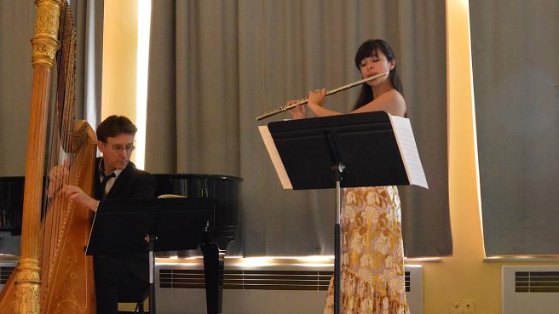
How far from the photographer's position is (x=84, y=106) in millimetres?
5161

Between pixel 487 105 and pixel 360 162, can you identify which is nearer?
pixel 360 162

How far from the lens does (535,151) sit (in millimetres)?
4483

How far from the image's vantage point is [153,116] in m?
4.99

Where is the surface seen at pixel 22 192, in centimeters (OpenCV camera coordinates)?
(-139, 19, 412)

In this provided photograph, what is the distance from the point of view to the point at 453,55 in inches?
187

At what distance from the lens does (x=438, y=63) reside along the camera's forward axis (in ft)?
15.1

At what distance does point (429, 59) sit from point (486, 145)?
63cm

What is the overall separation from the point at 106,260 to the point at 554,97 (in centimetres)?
283

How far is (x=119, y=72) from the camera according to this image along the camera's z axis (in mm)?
5352

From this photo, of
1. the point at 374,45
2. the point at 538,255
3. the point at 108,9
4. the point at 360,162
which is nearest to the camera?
the point at 360,162

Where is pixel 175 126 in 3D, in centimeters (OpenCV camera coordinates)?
(-70, -20, 504)

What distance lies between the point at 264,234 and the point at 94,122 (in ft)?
4.73

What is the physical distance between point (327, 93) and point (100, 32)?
114 inches

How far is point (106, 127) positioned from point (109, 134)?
0.04 metres

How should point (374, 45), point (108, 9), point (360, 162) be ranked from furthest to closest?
1. point (108, 9)
2. point (374, 45)
3. point (360, 162)

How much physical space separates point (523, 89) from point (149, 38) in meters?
2.45

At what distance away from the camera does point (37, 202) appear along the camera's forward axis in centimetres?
255

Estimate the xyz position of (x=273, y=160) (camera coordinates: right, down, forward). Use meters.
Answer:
(-0.02, 0.01, 2.55)

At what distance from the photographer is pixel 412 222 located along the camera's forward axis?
459 centimetres

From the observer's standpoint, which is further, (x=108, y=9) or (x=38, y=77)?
(x=108, y=9)

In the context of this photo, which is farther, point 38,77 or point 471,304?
point 471,304

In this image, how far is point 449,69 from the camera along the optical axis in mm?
4757
